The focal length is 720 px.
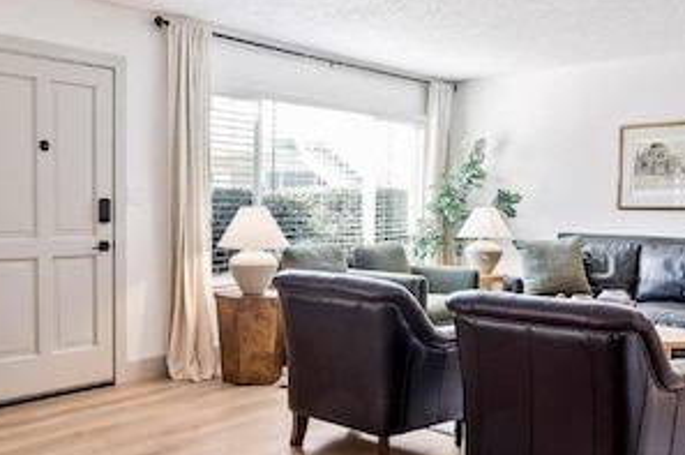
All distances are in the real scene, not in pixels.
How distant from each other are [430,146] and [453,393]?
4.05 meters

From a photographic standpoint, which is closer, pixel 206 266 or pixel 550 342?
pixel 550 342

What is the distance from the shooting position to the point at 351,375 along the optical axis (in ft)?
11.5

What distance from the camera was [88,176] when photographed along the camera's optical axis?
178 inches

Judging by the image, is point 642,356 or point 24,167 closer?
point 642,356

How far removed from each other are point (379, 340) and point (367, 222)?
3.50 meters

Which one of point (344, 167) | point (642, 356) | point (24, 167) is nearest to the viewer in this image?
point (642, 356)

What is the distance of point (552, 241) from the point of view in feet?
21.4

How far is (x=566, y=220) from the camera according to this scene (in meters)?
6.89

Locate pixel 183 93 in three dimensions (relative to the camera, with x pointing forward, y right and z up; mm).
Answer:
(4849, -1100, 923)

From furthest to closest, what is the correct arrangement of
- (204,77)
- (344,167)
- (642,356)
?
(344,167) > (204,77) > (642,356)

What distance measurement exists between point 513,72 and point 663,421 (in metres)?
4.85

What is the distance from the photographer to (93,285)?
4.61 meters

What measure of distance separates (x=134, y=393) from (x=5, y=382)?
779 mm

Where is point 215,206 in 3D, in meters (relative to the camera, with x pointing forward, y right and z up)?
(5.41, -0.97, 0.16)

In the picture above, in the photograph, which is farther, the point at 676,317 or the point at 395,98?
the point at 395,98

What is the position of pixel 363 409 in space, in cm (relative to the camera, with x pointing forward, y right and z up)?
(347, 9, -85)

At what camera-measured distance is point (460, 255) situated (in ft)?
25.0

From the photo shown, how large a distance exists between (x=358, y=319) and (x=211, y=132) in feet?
7.95

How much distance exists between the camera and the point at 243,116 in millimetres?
5515

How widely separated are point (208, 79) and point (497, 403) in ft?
10.4

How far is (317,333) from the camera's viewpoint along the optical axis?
141 inches

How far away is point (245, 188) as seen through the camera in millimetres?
5582
